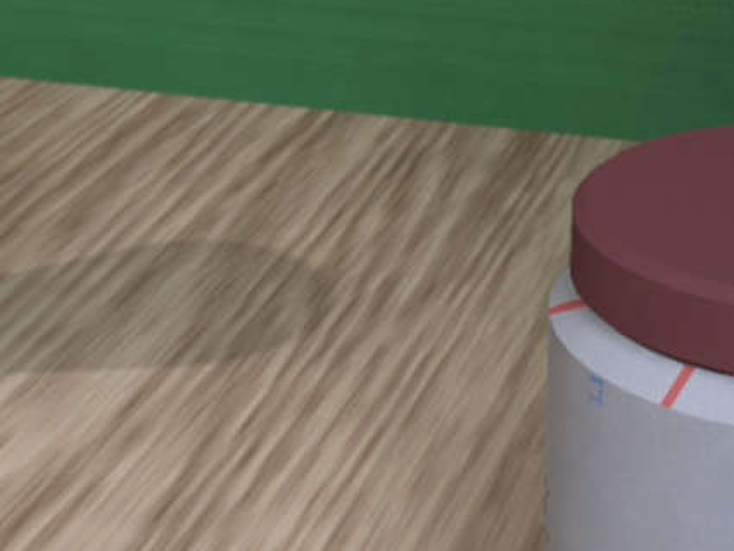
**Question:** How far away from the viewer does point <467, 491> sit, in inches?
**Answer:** ~19.3 inches

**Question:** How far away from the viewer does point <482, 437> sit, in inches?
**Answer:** ~20.3 inches

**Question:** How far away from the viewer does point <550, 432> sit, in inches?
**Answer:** ~12.4 inches

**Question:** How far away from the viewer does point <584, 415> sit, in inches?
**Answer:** ~11.7 inches

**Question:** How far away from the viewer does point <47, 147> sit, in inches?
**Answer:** ~28.5 inches

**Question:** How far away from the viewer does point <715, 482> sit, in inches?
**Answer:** ~11.1 inches

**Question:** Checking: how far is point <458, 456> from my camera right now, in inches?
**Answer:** ~20.0 inches

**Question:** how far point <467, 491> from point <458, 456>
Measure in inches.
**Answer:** ~0.7 inches

